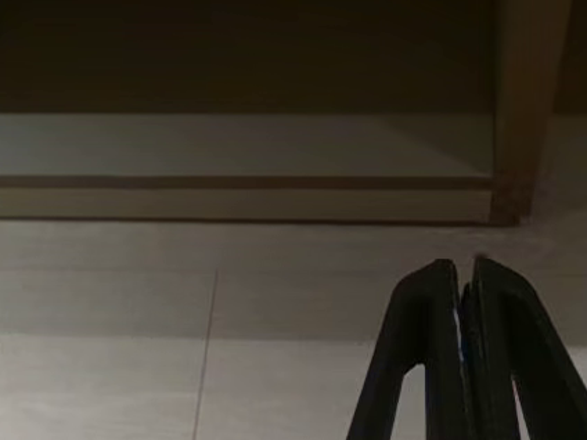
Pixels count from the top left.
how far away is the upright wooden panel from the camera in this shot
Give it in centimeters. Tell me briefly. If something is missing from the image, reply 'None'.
71.2cm from the camera.
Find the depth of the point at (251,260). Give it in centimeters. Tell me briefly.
Approximately 87.6cm.
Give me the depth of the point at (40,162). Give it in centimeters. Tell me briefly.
Looks like 87.3cm.
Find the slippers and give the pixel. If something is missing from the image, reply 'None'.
None
